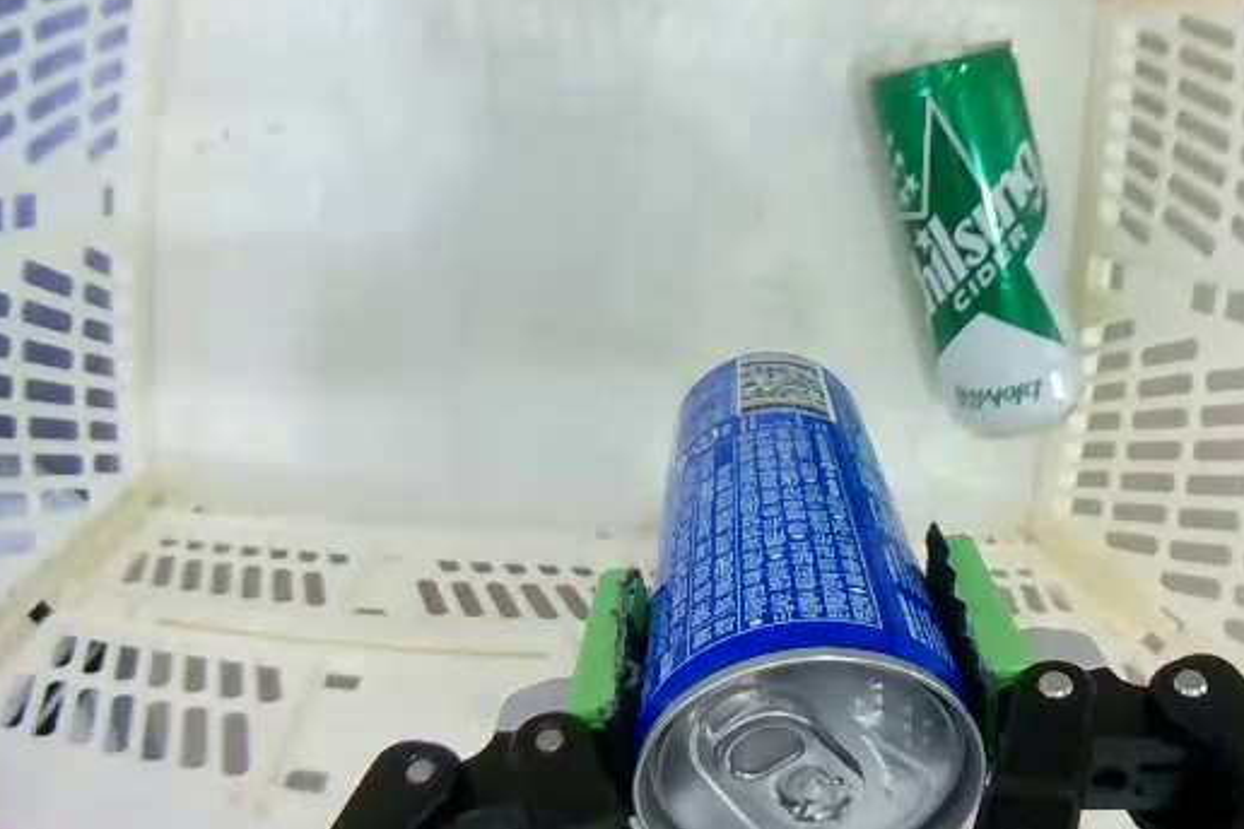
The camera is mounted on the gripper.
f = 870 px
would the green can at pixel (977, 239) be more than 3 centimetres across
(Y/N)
Y

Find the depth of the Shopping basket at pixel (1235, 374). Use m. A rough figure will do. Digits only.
0.24

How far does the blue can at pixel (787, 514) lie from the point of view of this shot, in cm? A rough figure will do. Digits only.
15

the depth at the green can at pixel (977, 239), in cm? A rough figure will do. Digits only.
28

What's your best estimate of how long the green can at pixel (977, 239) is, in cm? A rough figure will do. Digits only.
13

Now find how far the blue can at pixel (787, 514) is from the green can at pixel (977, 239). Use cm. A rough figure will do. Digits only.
16

